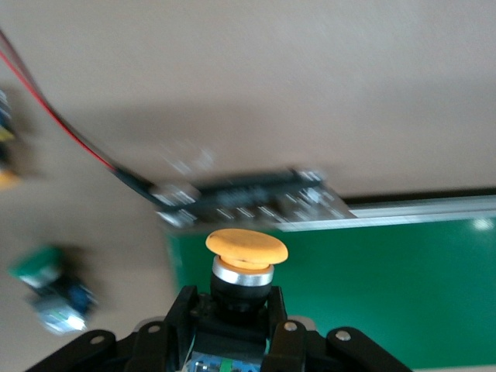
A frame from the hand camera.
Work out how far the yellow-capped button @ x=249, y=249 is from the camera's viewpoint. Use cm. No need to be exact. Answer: 13 centimetres
